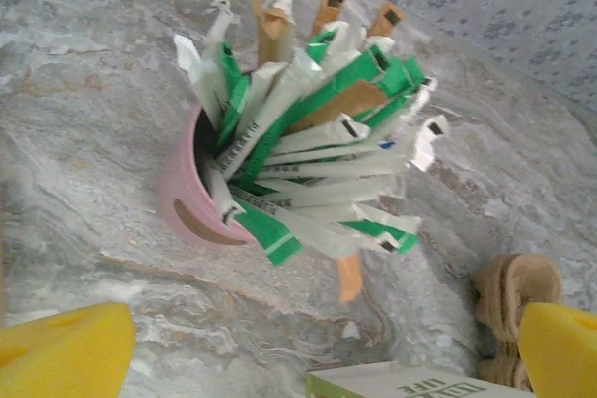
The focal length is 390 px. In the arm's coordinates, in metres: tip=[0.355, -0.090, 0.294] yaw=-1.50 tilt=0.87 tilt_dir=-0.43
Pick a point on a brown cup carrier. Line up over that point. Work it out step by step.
Brown cup carrier: at (507, 272)
Where the gripper would land: (164, 302)
Gap right in the picture ≈ 0.355 m
Gap up in the picture ≈ 0.030 m
Picture right, in the arm's axes = (cos(yaw), sin(yaw)) = (cos(-1.50), sin(-1.50)) = (0.071, -0.997)
Picture up, in the arm's axes = (-sin(yaw), cos(yaw)) = (0.997, 0.071)
Move = gap right × picture right + gap up × picture up = 0.355 × (0.071, -0.997) + 0.030 × (0.997, 0.071) = (0.055, -0.352) m
New position = tip + move = (0.355, -0.090) + (0.055, -0.352) = (0.410, -0.442) m
Distance to move = √(0.055² + (-0.352)²) = 0.356 m
Lined up before moving (within 0.02 m)? 0.356 ≥ 0.02, so no
